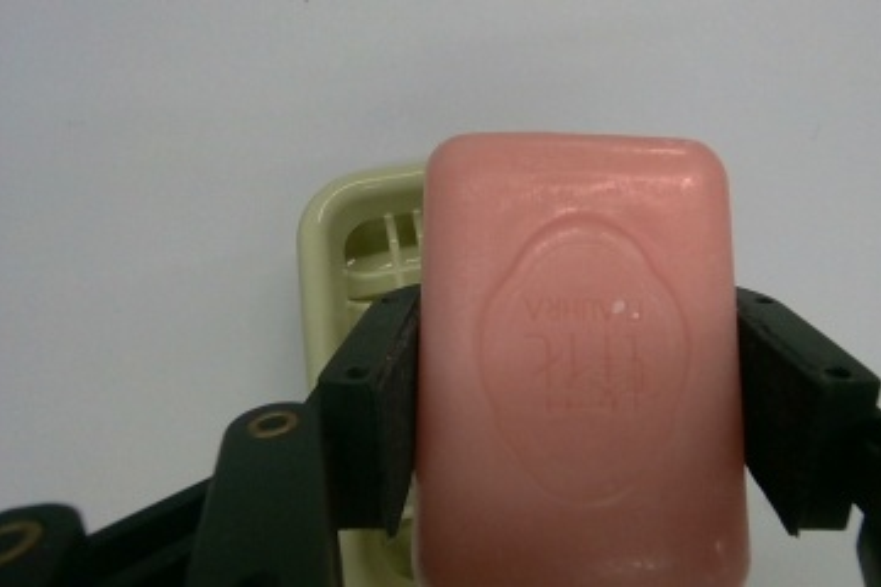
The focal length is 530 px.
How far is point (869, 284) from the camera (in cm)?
18.8
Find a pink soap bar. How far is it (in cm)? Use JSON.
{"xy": [581, 453], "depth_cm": 7.8}
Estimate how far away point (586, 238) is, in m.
0.081
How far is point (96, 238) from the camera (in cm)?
17.6
